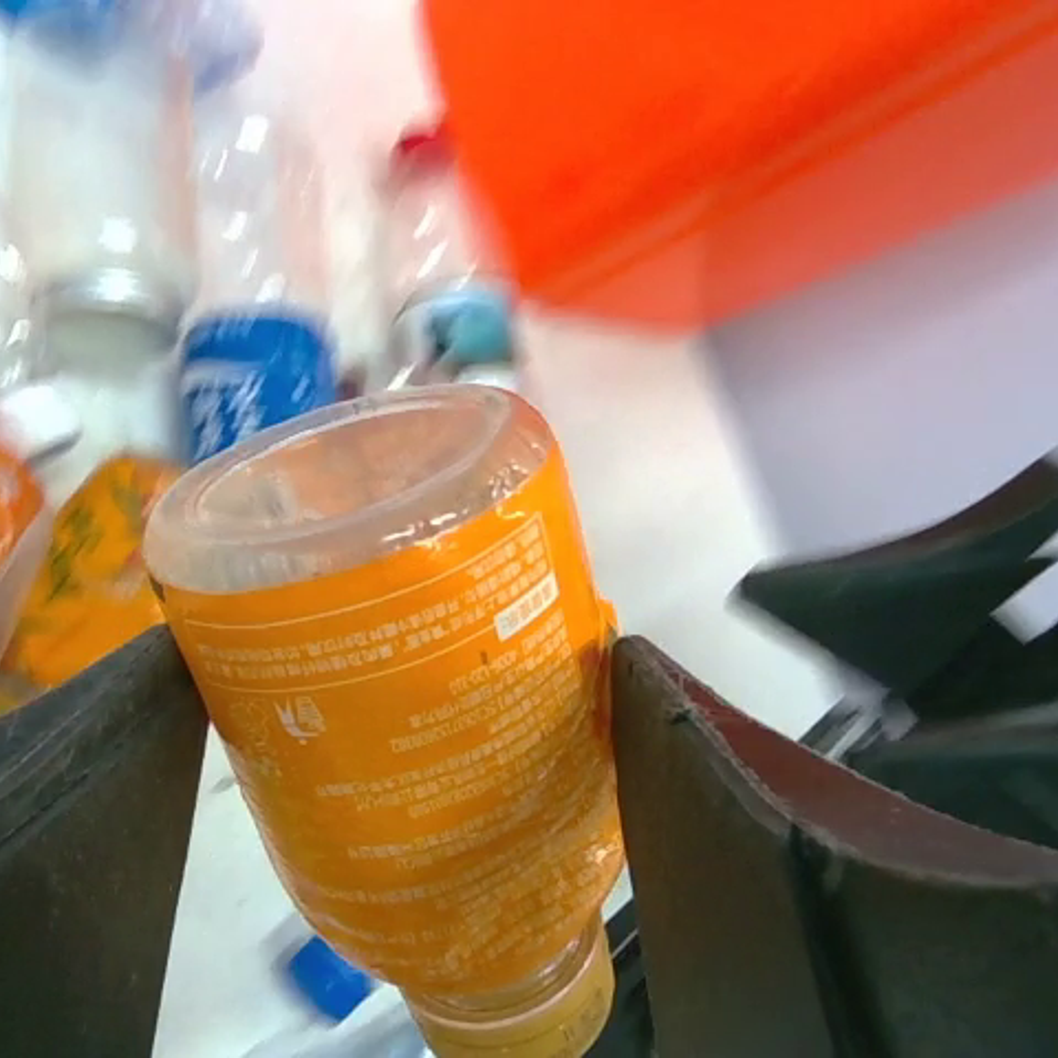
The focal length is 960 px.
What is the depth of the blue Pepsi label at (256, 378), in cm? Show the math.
True size ≈ 6.2 cm
Opposite edges: (180, 393), (332, 365)
Apparent size = √((332 − 180)² + (393 − 365)²) = 155 px
Depth = focal length × true size / apparent size = 960 × 6.2 / 155 = 38.4 cm
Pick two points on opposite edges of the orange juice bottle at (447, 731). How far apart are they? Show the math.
True size ≈ 5.3 cm
Opposite edges: (251, 807), (605, 672)
Apparent size = √((605 − 251)² + (807 − 672)²) = 379 px
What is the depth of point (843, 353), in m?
0.717
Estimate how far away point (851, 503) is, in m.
0.736
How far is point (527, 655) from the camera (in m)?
0.123
